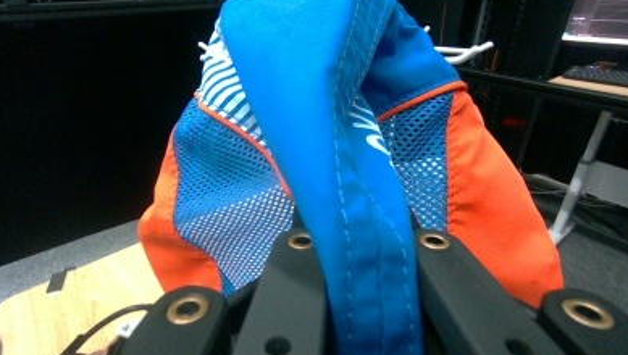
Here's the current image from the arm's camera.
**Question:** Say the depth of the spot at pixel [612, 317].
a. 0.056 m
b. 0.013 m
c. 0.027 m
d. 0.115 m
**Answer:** a

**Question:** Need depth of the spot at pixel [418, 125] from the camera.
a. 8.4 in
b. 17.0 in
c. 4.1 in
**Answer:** c

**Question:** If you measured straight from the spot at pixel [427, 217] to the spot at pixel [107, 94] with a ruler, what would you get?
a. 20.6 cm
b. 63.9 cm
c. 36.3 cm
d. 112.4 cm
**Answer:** d

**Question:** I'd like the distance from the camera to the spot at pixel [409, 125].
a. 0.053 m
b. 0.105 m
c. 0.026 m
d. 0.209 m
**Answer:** b

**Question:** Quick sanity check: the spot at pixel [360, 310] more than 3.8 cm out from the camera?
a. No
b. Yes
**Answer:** b

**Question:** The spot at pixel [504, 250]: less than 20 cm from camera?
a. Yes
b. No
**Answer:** a

